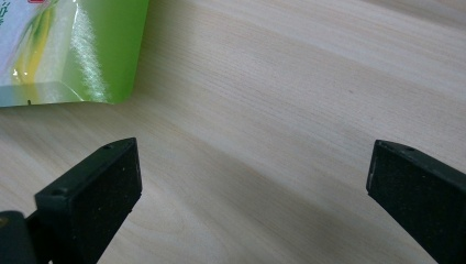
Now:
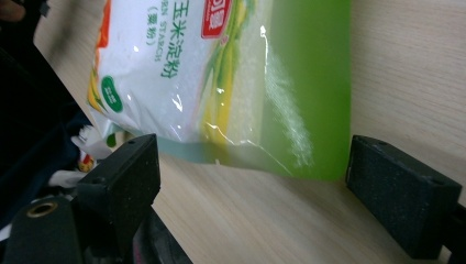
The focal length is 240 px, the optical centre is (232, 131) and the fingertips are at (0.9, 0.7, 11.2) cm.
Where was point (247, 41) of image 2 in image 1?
[62, 5]
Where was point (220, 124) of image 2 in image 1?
[31, 68]
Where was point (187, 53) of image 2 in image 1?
[12, 14]
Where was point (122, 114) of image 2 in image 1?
out of view
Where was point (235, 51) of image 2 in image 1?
[52, 12]
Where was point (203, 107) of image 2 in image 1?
[18, 55]
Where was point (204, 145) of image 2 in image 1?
[16, 88]
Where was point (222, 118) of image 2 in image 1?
[33, 62]
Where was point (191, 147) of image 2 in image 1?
[3, 91]
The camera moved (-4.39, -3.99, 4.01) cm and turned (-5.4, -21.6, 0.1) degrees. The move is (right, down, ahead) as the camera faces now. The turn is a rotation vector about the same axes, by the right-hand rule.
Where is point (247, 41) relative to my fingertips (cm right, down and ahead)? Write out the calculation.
Same point in image 1: (62, 5)
Lens distortion: small
Without the rotation = (62, 5) rotated by (5.4, 21.6, -0.1) degrees = (168, -1)
Shift in x = 168 - 247 = -79 px
Pixels from centre = 168 - 232 = -64 px
Depth = (focal length * move right - pixels from centre * move ahead) / shift = (240 * (-4.39) - (-64) * 4.01) / (-79) = (-1053.6 - (-256.64)) / (-79) = -796.96 / (-79) = 10.1 cm
Right of the camera = (x - centre x) * depth / focal length = (247 - 232) * 10.1 / 240 = 0.6 cm
Down from the camera = (y - centre y) * depth / focal length = (41 - 131) * 10.1 / 240 = -3.8 cm
From the fingertips = (right, down, depth) - fingertips = (0.6, -3.8, 10.1) - (0.9, 0.7, 11.2) = (-0.3, -4.5, -1.1) cm
Between the fingers? no
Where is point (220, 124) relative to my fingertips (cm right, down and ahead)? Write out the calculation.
Same point in image 1: (31, 68)
Lens distortion: small
Without the rotation = (31, 68) rotated by (5.4, 21.6, -0.1) degrees = (149, 58)
Shift in x = 149 - 220 = -71 px
Pixels from centre = 149 - 232 = -83 px
Depth = (focal length * move right - pixels from centre * move ahead) / shift = (240 * (-4.39) - (-83) * 4.01) / (-71) = (-1053.6 - (-332.83)) / (-71) = -720.77 / (-71) = 10.2 cm
Right of the camera = (x - centre x) * depth / focal length = (220 - 232) * 10.2 / 240 = -0.5 cm
Down from the camera = (y - centre y) * depth / focal length = (124 - 131) * 10.2 / 240 = -0.3 cm
From the fingertips = (right, down, depth) - fingertips = (-0.5, -0.3, 10.2) - (0.9, 0.7, 11.2) = (-1.4, -1.0, -1.0) cm
Between the fingers? maybe
